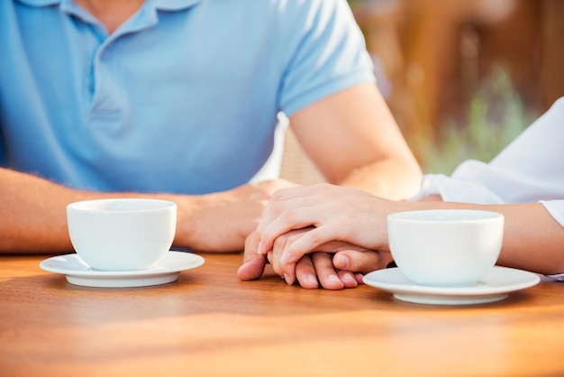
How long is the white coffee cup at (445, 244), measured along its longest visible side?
9.5 centimetres
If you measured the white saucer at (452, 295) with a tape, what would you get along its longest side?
15.1 centimetres
